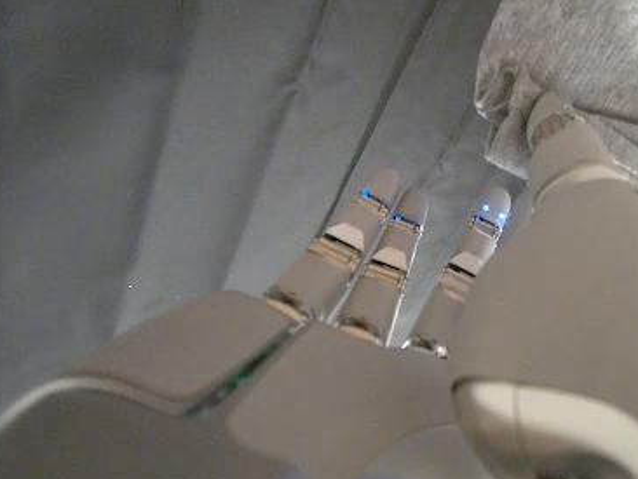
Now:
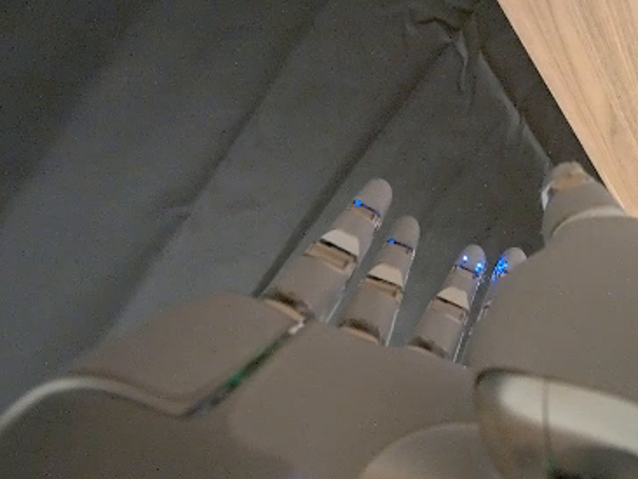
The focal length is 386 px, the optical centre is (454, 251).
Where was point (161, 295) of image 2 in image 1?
[286, 162]
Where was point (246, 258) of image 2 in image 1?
[343, 127]
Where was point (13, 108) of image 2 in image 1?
[158, 10]
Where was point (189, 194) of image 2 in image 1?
[293, 72]
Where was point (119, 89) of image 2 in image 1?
out of view
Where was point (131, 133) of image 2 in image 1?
[243, 20]
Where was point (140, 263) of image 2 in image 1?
[267, 137]
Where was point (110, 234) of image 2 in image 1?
[243, 113]
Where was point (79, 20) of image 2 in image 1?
out of view
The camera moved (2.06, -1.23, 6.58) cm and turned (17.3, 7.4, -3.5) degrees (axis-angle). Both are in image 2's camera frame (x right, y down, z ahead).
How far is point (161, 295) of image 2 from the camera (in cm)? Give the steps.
In image 1: (286, 162)
Lens distortion: small, but non-square pixels can throw off triangulation
Depth ~ 33.5 cm
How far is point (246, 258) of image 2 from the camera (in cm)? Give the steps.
In image 1: (343, 127)
Lens distortion: small, but non-square pixels can throw off triangulation
Depth ~ 36.1 cm
